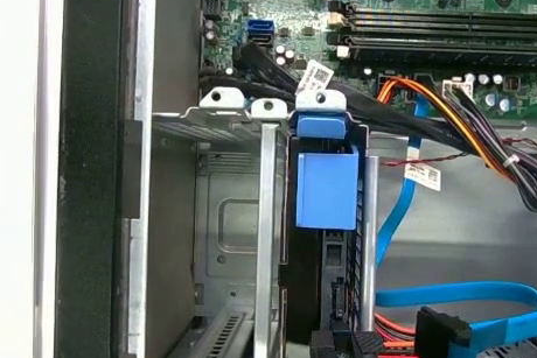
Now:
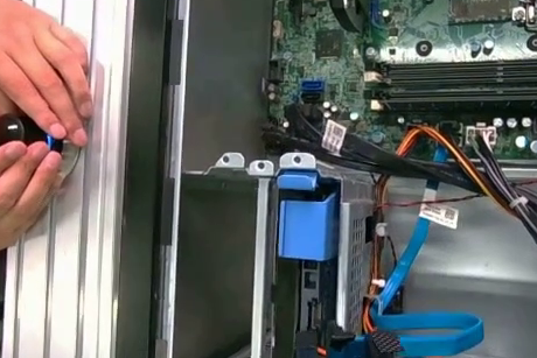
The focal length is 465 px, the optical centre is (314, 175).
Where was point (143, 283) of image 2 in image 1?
[98, 275]
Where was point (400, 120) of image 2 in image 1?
[367, 71]
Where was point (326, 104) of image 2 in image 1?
[279, 48]
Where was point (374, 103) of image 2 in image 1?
[341, 49]
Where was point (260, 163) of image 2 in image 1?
[267, 103]
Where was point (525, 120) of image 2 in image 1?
[497, 77]
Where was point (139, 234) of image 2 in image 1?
[90, 203]
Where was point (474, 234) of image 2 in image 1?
[435, 198]
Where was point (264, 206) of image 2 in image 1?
[270, 161]
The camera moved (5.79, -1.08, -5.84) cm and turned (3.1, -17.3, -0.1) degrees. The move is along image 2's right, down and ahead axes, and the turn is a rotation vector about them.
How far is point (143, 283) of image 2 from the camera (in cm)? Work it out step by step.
Same point in image 1: (98, 275)
Lens distortion: small
With the camera's turn undone = (98, 275) rotated by (-3.1, 17.3, 0.1) degrees = (250, 292)
Parallax in x = 250 - 143 = 107 px
Pixels from centre = 250 - 314 = -64 px
Depth = (focal length * move right - pixels from centre * move ahead) / parallax = (465 * 5.79 - (-64) * (-5.84)) / 107 = (2692.35 - 373.76) / 107 = 2318.59 / 107 = 21.7 cm
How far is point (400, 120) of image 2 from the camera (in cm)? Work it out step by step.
Same point in image 1: (367, 71)
Lens distortion: small
With the camera's turn undone = (367, 71) rotated by (-3.1, 17.3, 0.1) degrees = (518, 90)
Parallax in x = 518 - 400 = 118 px
Pixels from centre = 518 - 314 = 204 px
Depth = (focal length * move right - pixels from centre * move ahead) / parallax = (465 * 5.79 - 204 * (-5.84)) / 118 = (2692.35 - (-1191.36)) / 118 = 3883.71 / 118 = 32.9 cm
